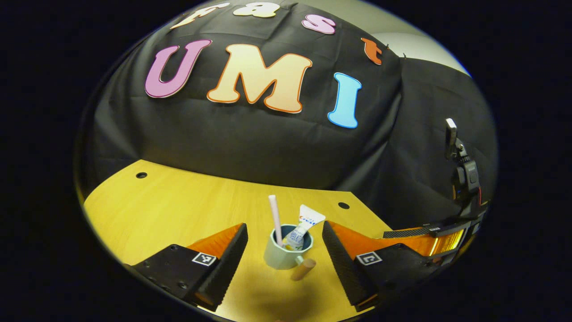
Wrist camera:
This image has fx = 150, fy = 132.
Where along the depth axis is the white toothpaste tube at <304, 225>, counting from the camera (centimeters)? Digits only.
23.2
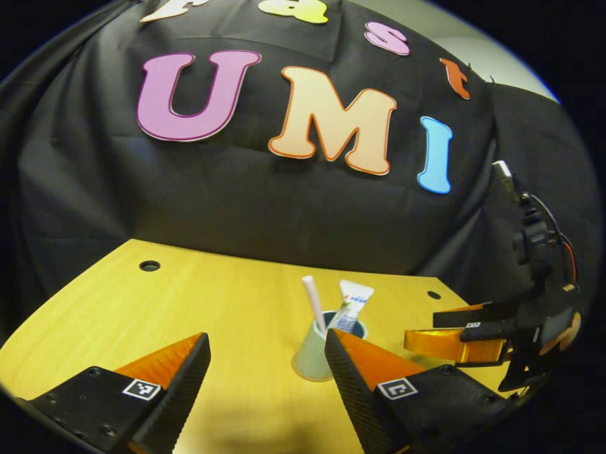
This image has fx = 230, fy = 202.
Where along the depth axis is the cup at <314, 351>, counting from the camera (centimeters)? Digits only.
26.8
